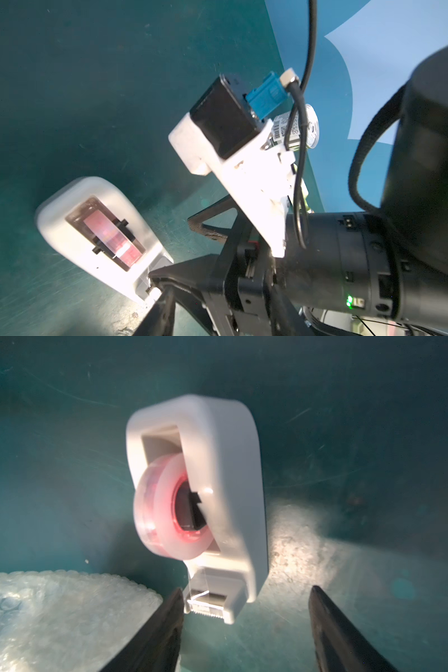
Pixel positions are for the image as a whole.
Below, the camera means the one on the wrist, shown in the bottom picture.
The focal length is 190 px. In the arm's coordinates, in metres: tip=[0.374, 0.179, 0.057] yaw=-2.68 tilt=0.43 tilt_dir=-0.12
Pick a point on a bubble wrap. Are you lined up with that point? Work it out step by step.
Bubble wrap: pixel (46, 615)
Spot straight below the gripper: (254, 580)
Gap right in the image ~ -0.164 m
Gap up in the image ~ -0.050 m
Image right, in the arm's axes = (cos(yaw), sin(yaw)) = (cos(-2.68), sin(-2.68)) = (-0.895, -0.445)
Image up, in the arm's axes = (-sin(yaw), cos(yaw)) = (0.445, -0.895)
Move = gap right * image right + gap up * image up = -0.164 * (-0.895, -0.445) + (-0.050) * (0.445, -0.895) = (0.125, 0.118) m
Target = tip + move = (0.374, 0.179) + (0.125, 0.118) = (0.499, 0.297) m
Length of the move = sqrt(0.125**2 + 0.118**2) = 0.172 m
Lined up (within 0.02 m)? 0.172 >= 0.02, so no
